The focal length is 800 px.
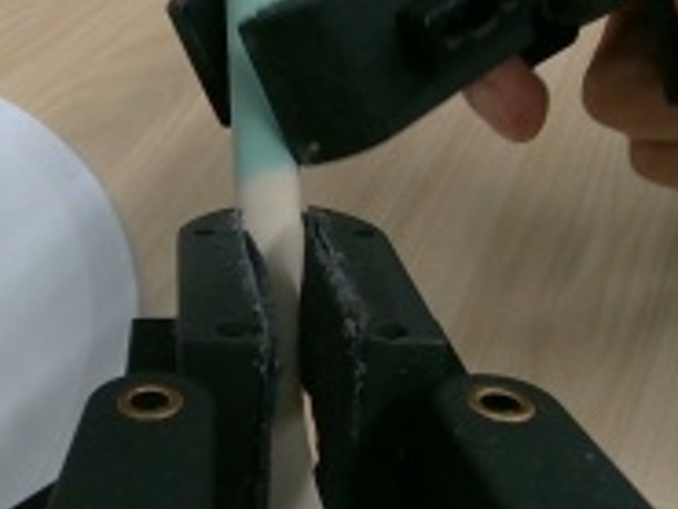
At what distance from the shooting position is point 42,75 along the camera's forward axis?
27.5 cm

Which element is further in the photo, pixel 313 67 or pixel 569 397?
pixel 569 397

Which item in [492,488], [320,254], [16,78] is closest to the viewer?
[492,488]

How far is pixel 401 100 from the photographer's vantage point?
112mm

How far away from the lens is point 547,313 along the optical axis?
0.26 meters

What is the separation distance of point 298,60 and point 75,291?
12.9cm

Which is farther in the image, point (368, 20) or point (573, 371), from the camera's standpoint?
point (573, 371)

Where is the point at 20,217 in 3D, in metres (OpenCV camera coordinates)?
(-0.092, -0.010, 0.219)

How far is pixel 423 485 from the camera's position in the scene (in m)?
0.08

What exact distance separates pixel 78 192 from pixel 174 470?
0.18m

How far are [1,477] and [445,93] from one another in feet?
0.42

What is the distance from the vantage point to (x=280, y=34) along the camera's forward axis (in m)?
0.10

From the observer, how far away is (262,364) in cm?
8.1

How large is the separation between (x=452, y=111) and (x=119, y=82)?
0.13 metres

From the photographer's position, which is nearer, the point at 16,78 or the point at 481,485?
the point at 481,485

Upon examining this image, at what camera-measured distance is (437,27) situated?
109 mm

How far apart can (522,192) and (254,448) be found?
0.23 meters

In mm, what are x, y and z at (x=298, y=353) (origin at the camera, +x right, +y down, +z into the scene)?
(-6, 13, 105)

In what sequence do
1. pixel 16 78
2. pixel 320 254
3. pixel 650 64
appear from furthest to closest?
pixel 16 78
pixel 650 64
pixel 320 254

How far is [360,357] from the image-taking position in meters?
0.08

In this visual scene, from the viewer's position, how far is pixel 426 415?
79mm

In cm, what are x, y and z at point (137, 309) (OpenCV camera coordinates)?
(-5.4, 1.5, 20.8)

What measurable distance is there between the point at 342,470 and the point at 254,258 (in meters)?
0.03
